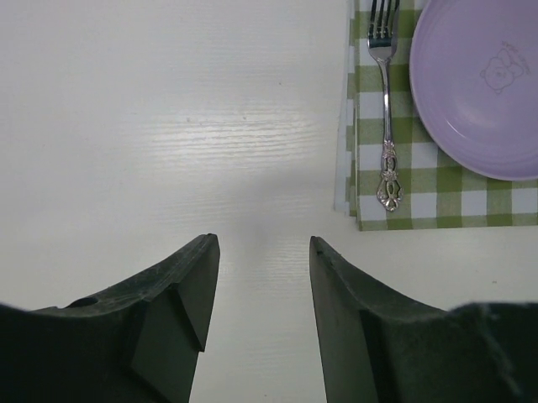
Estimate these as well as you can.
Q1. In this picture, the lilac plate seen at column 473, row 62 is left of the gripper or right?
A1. right

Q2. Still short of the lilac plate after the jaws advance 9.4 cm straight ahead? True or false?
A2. true

